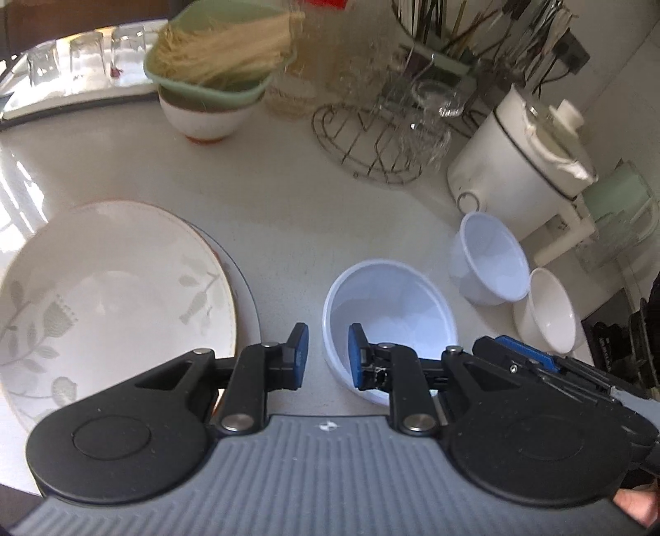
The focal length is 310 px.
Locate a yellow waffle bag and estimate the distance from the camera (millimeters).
Not in frame.
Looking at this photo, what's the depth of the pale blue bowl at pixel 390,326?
269 millimetres.
